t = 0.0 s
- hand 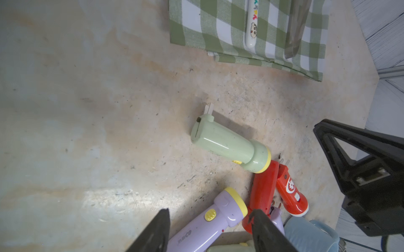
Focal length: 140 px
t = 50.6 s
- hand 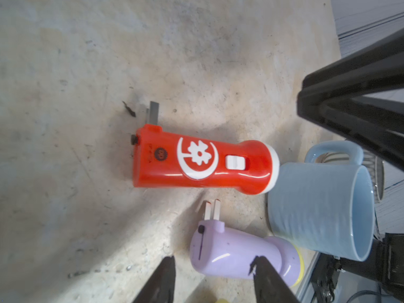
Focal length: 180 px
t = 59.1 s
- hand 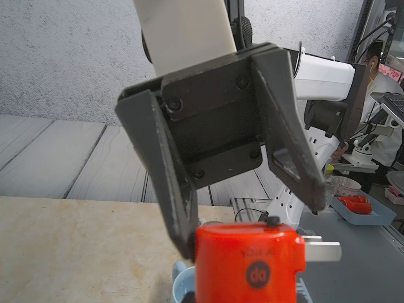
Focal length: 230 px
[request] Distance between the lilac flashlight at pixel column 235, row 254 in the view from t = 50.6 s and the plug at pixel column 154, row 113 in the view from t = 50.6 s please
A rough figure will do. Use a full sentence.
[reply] The Euclidean distance from the lilac flashlight at pixel column 235, row 254 in the view from t = 50.6 s to the plug at pixel column 154, row 113 in the view from t = 50.6 s measures 5 inches.
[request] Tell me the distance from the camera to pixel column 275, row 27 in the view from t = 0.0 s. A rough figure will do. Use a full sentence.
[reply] The distance between the camera and pixel column 275, row 27 in the view from t = 0.0 s comes out to 9 inches.
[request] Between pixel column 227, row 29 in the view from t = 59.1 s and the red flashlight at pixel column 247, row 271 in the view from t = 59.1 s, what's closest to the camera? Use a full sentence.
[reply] Of pixel column 227, row 29 in the view from t = 59.1 s and the red flashlight at pixel column 247, row 271 in the view from t = 59.1 s, nearest the camera position is the red flashlight at pixel column 247, row 271 in the view from t = 59.1 s.
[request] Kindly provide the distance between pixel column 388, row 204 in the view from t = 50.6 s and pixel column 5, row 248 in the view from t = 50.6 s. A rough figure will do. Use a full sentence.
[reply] Pixel column 388, row 204 in the view from t = 50.6 s and pixel column 5, row 248 in the view from t = 50.6 s are 31 inches apart.
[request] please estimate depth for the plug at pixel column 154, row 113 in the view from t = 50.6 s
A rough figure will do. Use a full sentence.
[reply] The distance from the camera to the plug at pixel column 154, row 113 in the view from t = 50.6 s is 5 inches.
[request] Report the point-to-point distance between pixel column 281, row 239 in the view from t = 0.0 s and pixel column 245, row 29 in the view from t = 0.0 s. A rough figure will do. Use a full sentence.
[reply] The direct distance between pixel column 281, row 239 in the view from t = 0.0 s and pixel column 245, row 29 in the view from t = 0.0 s works out to 9 inches.
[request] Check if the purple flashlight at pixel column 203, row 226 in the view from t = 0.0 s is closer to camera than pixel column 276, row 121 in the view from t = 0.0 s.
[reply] yes
